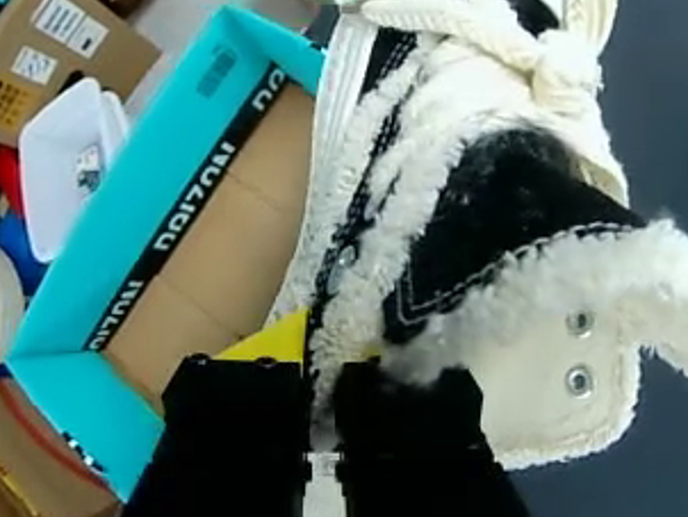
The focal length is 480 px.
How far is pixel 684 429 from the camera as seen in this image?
0.348 m

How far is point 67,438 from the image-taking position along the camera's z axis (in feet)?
1.023

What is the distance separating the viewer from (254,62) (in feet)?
1.177

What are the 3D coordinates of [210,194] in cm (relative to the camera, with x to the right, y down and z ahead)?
(-12.0, -5.5, 42.2)

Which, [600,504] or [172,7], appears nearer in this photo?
[600,504]

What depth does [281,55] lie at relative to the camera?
33.5 centimetres

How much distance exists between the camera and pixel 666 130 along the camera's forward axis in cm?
35.8

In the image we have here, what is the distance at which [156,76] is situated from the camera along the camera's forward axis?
4.416 ft

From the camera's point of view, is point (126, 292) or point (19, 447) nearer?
point (126, 292)

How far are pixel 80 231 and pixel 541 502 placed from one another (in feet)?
1.462

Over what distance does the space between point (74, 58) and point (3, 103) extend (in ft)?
0.789

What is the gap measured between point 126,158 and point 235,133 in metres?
0.109

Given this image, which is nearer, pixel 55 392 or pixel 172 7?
pixel 55 392

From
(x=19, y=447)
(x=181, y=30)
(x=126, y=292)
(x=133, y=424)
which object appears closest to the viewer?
(x=133, y=424)

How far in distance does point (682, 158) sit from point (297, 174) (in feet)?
1.169

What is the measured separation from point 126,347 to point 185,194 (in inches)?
7.19

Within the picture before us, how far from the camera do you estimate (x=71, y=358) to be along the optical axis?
0.395m

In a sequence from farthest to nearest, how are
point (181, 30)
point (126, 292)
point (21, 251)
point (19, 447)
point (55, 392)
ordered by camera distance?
point (181, 30) → point (21, 251) → point (19, 447) → point (126, 292) → point (55, 392)

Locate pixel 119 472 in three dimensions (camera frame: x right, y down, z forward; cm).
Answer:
(-16.4, 17.5, 31.7)

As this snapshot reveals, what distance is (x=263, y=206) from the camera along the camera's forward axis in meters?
0.428

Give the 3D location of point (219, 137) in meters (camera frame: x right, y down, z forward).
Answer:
(-0.104, -0.098, 0.384)

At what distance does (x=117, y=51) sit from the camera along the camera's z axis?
1.198 meters

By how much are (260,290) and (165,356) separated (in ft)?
0.406
